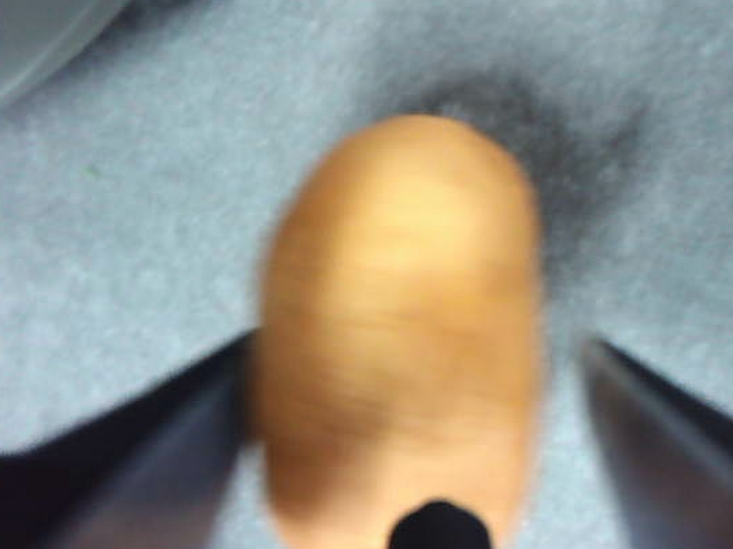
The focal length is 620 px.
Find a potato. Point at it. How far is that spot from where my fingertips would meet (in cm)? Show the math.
Where the fingertips would meet: at (430, 343), depth ≈ 13.4 cm
Potato: at (400, 323), depth ≈ 9.5 cm
Forward = object depth − fingertip depth = 9.5 − 13.4 = -3.9 cm
Right of the fingertips ≈ -0.5 cm
Down from the fingertips ≈ -1.1 cm
Total distance = √(forward² + right² + down²) = √((-3.9)² + (-0.5)² + (-1.1)²) = 4.1 cm
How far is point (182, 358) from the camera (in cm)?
16.6
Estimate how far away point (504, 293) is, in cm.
10.1
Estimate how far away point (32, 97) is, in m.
0.157
